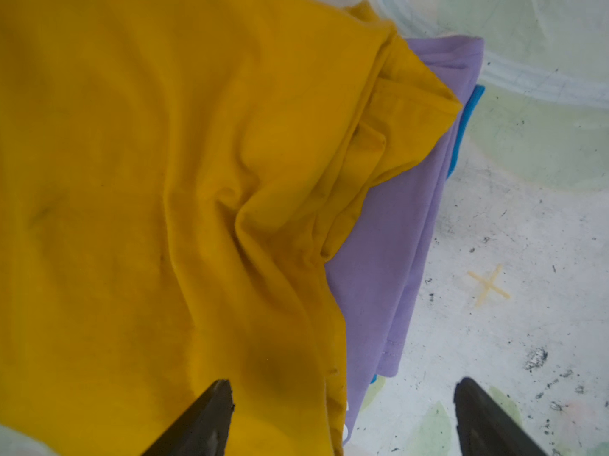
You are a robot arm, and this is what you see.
Q: Should the hand be moved left or right to match up with the folded lavender t-shirt near column 379, row 254?
A: right
Q: By how much, and which way, is the mustard-yellow t-shirt near column 124, row 211 off to the side of the gripper in metres?
A: 0.088 left
Q: To point directly at the mustard-yellow t-shirt near column 124, row 211, which way does the arm need to shift in the wrist camera view, upward or downward?
A: up
Q: How far past the fingertips, in the pointing direction, is the folded lavender t-shirt near column 379, row 254 in metres? Number only.
A: 0.072
Q: Please estimate how far the mustard-yellow t-shirt near column 124, row 211 lies ahead of the gripper tips along its pointing axis. Give it in metres. Number only.
A: 0.048
